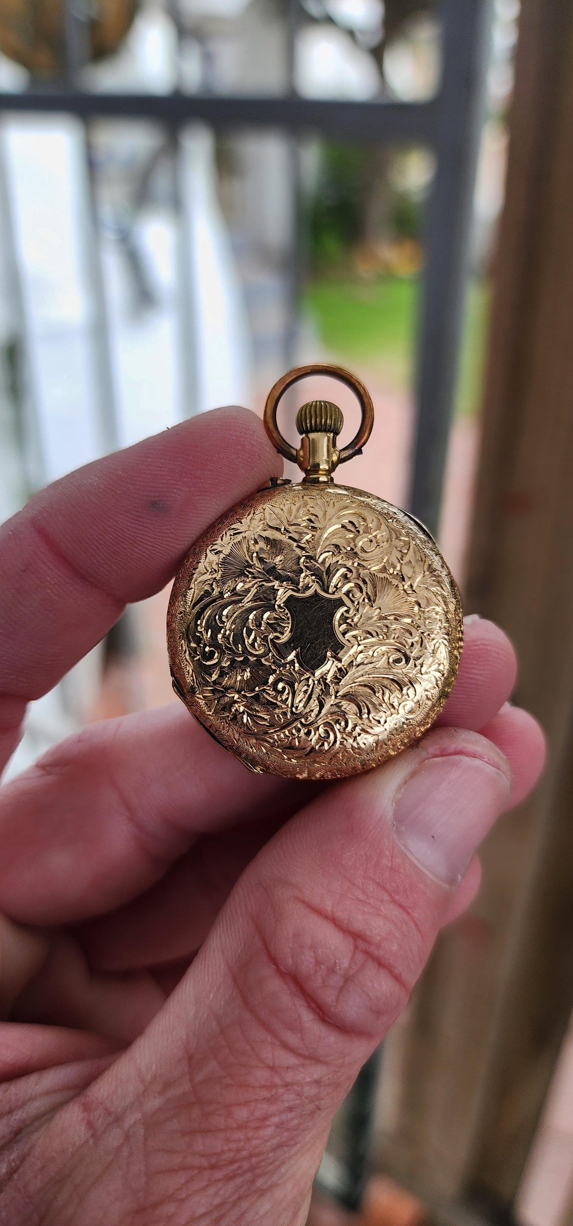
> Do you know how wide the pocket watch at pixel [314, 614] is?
Somewhere near 3.3 cm.
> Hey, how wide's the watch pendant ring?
Looks like 1.3 cm.
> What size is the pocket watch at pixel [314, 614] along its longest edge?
Roughly 4.6 cm at its longest.
